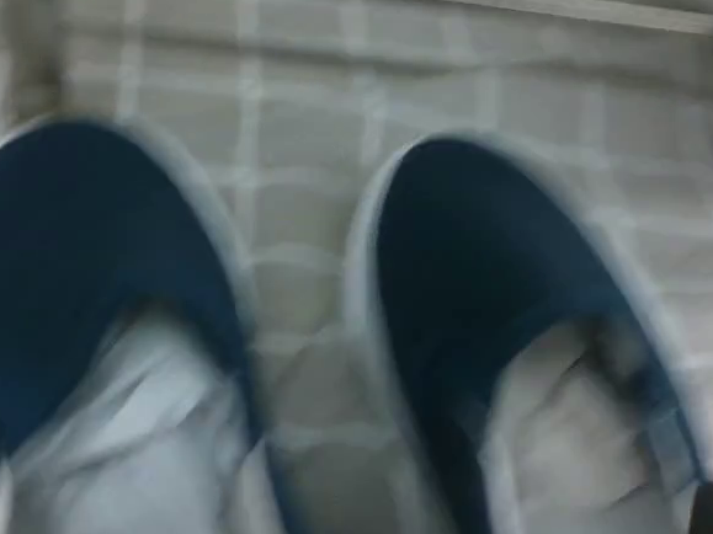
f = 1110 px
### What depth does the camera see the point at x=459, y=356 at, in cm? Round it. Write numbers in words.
twenty-six centimetres

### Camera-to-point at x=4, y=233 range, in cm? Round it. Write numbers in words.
twenty-eight centimetres

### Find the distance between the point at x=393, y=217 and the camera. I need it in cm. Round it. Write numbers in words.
thirty-two centimetres

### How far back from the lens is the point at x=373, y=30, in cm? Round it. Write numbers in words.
fifty centimetres

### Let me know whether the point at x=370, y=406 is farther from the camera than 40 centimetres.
nope

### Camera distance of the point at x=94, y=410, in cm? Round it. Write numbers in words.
twenty-four centimetres

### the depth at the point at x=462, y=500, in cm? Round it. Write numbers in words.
twenty-five centimetres

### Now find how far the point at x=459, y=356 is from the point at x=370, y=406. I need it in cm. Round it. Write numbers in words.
seven centimetres

